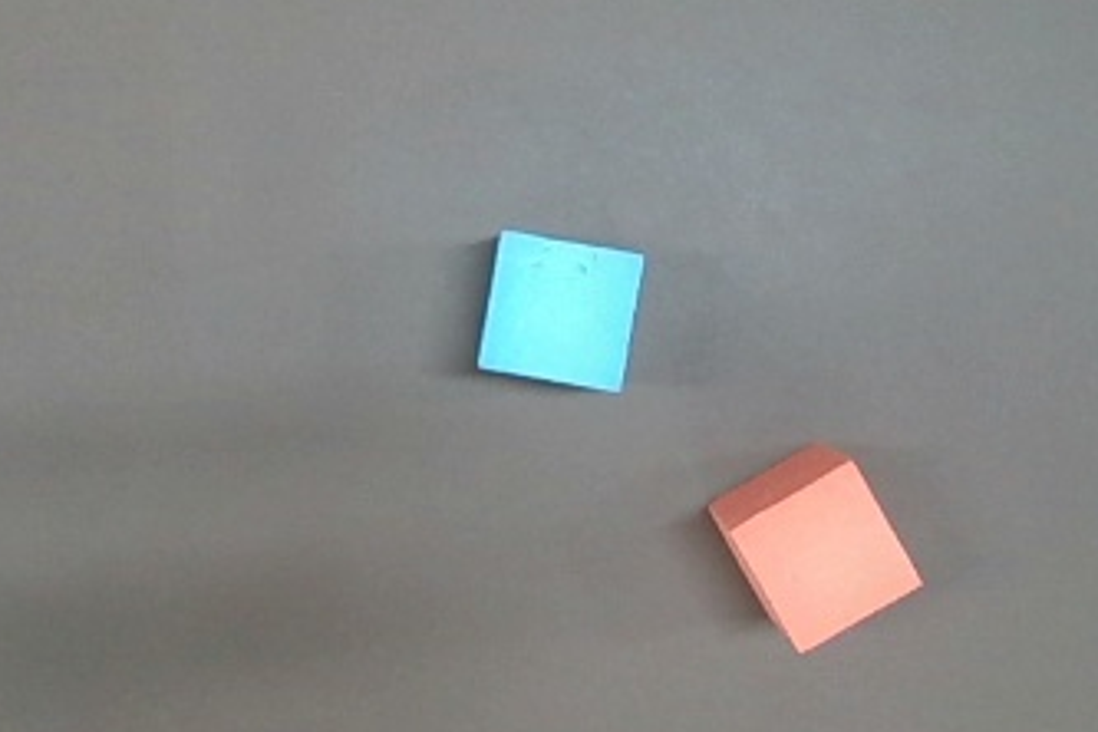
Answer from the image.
1. Can I get the width of the light blue block at pixel (565,298) in centimeters? Answer in a sentence.
The light blue block at pixel (565,298) has a width of 6 cm.
2. Let's figure out how wide the orange cube at pixel (806,529) is. Measure in centimeters. Answer in a sentence.
To grasp the orange cube at pixel (806,529), the gripper must open about 6 cm.
3. What is the distance between the orange cube at pixel (806,529) and the light blue block at pixel (565,298), measured point to point in centimeters? Answer in a sentence.
The vector from the orange cube at pixel (806,529) to the light blue block at pixel (565,298) has a length of 14 cm.
4. How far is the orange cube at pixel (806,529) from me, looking through this camera in centimeters? Answer in a sentence.
From where the picture was taken, the orange cube at pixel (806,529) is about 54 cm away.
